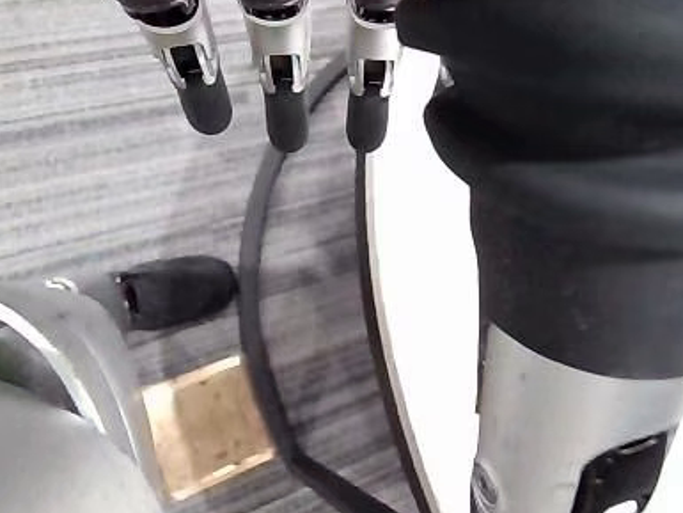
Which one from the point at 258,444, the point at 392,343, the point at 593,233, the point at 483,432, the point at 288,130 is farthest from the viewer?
the point at 258,444

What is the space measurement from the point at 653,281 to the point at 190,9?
118 millimetres

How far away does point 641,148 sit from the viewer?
55 mm

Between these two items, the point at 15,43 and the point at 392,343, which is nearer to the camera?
the point at 392,343

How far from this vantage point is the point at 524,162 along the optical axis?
0.061m

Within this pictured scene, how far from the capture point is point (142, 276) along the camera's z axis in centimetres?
56.8

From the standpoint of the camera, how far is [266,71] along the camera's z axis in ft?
0.567

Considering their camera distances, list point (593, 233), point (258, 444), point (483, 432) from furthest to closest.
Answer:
1. point (258, 444)
2. point (483, 432)
3. point (593, 233)

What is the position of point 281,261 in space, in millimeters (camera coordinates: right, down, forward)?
(-72, 7, 634)

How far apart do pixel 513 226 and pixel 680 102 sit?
2.2 cm

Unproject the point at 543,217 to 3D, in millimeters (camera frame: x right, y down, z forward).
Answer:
(23, -5, 63)

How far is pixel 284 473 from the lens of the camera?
1.872ft

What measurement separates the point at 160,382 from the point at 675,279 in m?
0.563

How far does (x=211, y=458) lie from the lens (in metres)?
0.547

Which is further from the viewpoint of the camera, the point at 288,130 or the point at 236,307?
the point at 236,307

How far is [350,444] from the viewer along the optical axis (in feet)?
2.030

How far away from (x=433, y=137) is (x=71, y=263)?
575mm

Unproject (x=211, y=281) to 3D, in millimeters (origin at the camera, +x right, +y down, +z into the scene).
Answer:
(-144, 28, 595)

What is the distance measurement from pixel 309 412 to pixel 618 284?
0.581 metres

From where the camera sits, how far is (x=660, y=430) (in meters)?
0.078

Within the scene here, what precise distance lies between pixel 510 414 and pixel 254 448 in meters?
0.532

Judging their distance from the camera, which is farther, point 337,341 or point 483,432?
point 337,341

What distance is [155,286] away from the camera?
1.863ft
